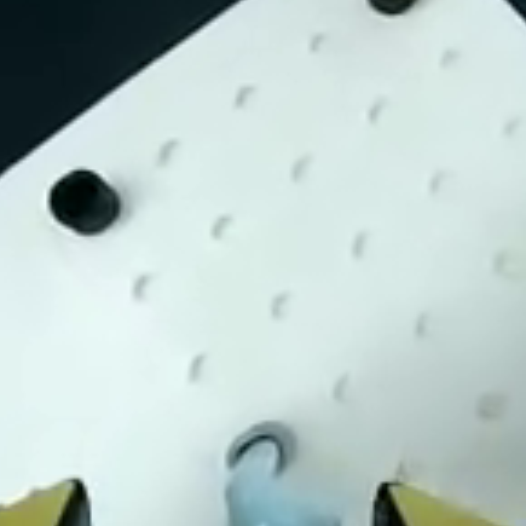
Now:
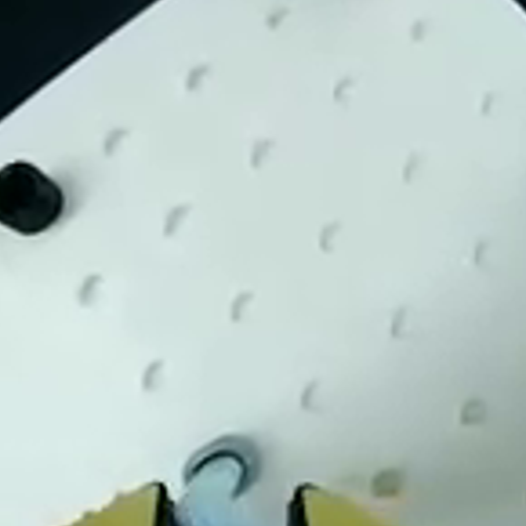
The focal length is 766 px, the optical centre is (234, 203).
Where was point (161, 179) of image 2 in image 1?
[210, 189]
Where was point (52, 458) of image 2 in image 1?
[103, 441]
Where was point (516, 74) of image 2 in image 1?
out of view
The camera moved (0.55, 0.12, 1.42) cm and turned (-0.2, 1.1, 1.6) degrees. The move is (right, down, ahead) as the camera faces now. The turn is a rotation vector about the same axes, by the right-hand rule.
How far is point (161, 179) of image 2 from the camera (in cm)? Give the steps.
Match in image 1: (210, 189)
Lens distortion: small
Without the rotation = (210, 189) rotated by (0.2, -1.1, -1.6) degrees = (195, 187)
Shift in x = 195 − 161 = 34 px
Pixels from centre = 195 − 234 = -39 px
Depth = (focal length × move right − pixels from centre × move ahead) / shift = (766 × 0.55 − (-39) × 1.42) / 34 = (421.3 − (-55.38)) / 34 = 476.68 / 34 = 14.0 cm
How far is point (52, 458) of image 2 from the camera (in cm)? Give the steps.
Match in image 1: (103, 441)
Lens distortion: too large to triangulate
Depth ≈ 13.2 cm
